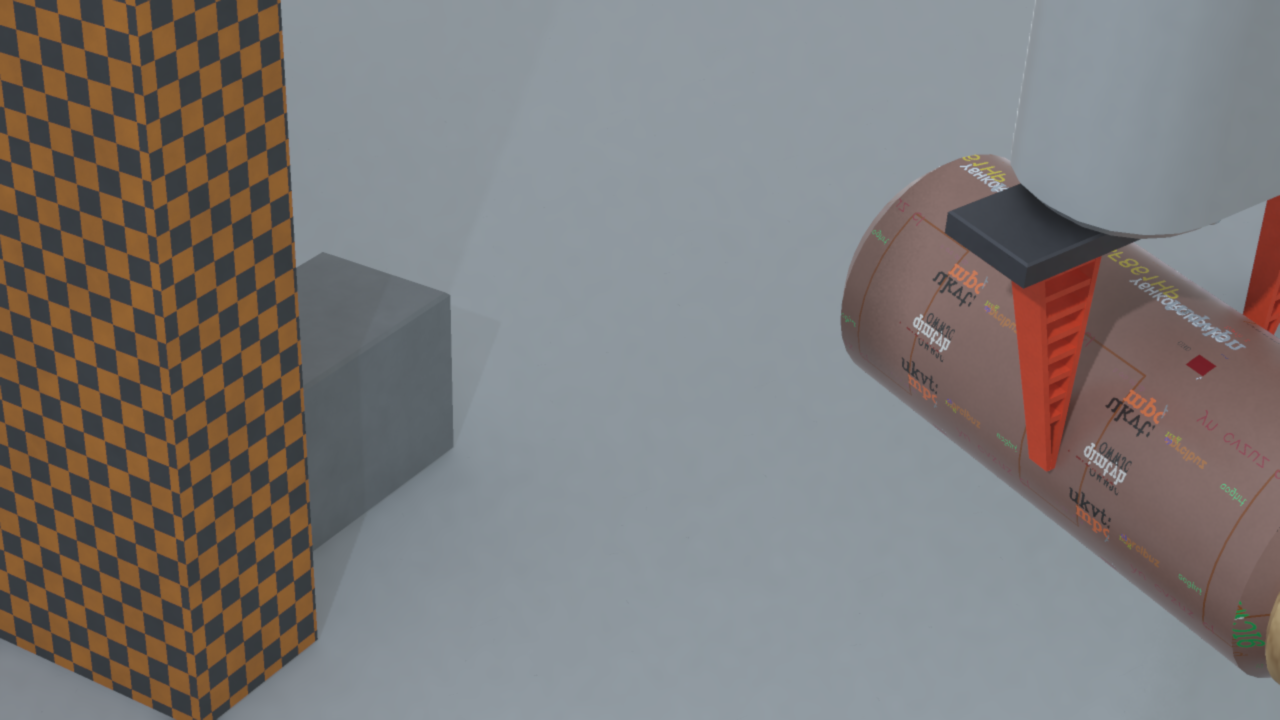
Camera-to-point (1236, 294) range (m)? 3.04
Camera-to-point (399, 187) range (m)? 3.26
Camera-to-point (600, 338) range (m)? 2.90
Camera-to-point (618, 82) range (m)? 3.60
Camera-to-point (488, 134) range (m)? 3.42
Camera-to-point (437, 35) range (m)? 3.75
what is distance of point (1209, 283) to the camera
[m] 3.06
